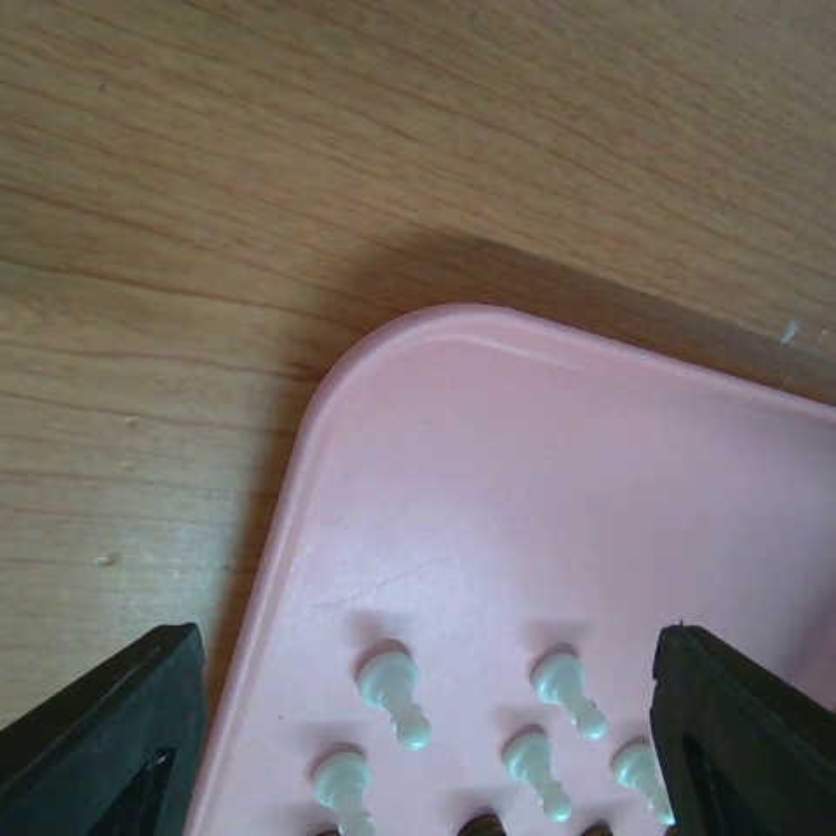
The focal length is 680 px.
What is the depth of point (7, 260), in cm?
11.3
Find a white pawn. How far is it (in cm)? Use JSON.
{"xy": [558, 678], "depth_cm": 19.2}
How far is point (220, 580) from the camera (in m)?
0.152
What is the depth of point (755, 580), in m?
0.217
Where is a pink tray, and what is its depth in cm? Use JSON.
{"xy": [514, 486], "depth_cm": 16.7}
